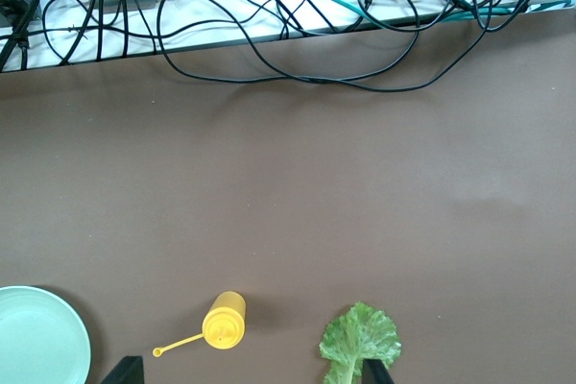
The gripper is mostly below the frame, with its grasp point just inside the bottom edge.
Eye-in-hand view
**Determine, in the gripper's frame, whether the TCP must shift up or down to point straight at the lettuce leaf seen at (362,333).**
down

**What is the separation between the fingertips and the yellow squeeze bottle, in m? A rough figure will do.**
0.26

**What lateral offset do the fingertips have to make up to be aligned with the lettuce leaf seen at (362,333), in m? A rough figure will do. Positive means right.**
+0.14

